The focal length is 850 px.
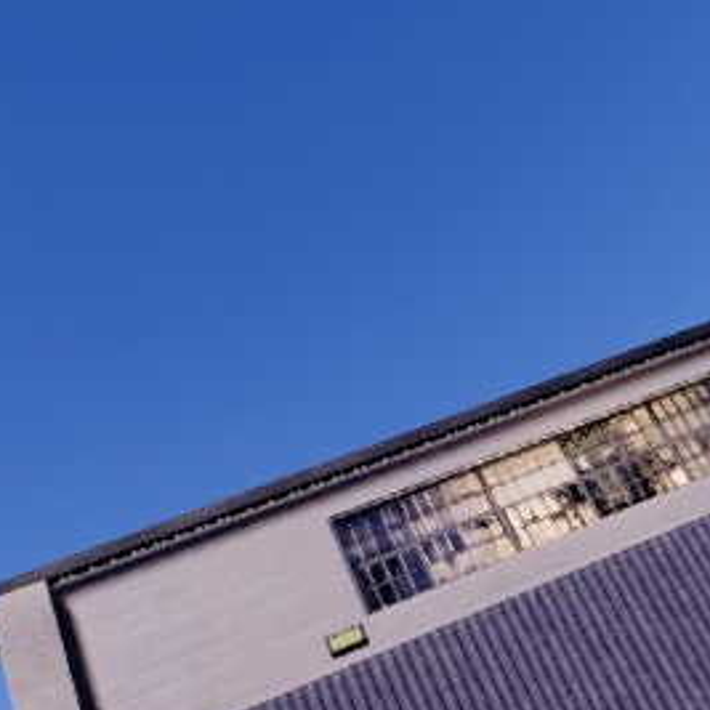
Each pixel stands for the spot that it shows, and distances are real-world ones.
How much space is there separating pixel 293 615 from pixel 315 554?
0.86 meters

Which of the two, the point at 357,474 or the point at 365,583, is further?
the point at 357,474

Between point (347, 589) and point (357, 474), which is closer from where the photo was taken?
point (347, 589)

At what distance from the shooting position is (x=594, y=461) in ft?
37.9

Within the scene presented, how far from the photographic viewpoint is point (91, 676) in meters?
10.4

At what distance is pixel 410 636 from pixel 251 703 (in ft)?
6.80

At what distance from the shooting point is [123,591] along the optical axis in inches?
435

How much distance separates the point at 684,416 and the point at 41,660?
9.07m

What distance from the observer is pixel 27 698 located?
10177 millimetres

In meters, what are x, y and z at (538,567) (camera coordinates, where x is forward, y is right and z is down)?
(10.58, 2.37, 2.79)

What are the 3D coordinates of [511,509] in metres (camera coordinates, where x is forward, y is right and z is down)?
(11.27, 2.12, 2.14)

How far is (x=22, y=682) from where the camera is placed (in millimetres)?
10298

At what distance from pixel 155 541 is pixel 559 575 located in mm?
5262

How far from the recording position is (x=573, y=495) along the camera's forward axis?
37.0 ft

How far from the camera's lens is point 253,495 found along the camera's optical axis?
11.5 metres

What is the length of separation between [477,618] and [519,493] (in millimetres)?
1954

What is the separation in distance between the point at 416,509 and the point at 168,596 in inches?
132

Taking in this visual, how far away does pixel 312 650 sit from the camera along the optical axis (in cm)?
1029

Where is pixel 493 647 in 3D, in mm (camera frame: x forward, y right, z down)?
(10024, 1688, 3666)

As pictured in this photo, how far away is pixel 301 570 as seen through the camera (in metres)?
10.9
